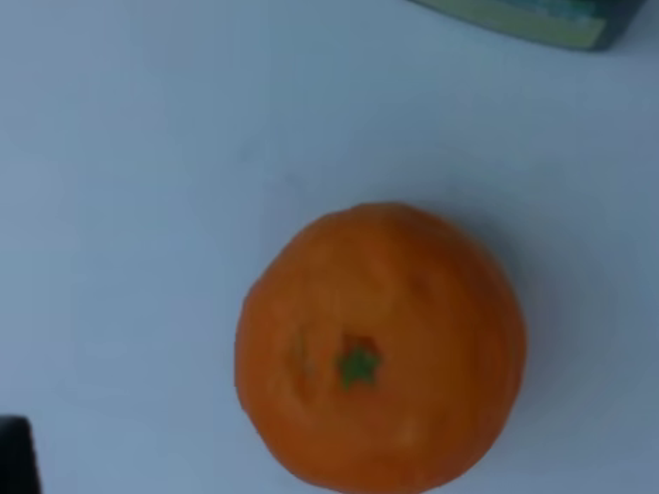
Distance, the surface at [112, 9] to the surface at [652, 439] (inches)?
My estimate is 7.9 in.
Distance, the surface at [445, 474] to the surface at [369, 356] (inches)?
My estimate is 1.2 in.
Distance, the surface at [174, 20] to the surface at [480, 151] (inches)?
My estimate is 4.0 in.
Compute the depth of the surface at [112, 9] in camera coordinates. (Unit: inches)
It's 10.4 in away.
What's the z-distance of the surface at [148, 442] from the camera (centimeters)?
Approximately 25.7 cm.
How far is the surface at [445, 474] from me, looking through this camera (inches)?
7.4 in or so.
